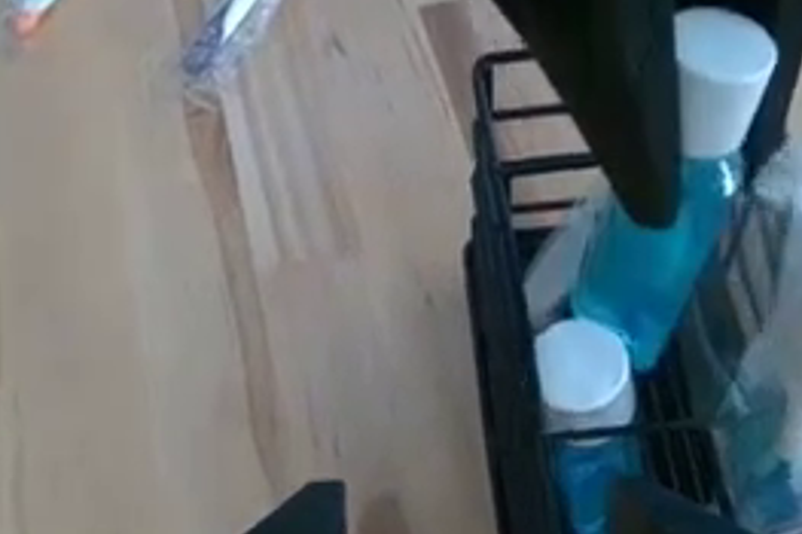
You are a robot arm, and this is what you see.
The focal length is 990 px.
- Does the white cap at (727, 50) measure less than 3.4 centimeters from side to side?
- yes
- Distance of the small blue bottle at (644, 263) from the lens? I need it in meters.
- 0.21 meters
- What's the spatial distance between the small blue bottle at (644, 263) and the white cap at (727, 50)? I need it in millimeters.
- 48 millimeters
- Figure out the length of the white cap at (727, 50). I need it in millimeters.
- 28 millimeters
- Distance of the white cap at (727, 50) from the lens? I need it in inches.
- 7 inches
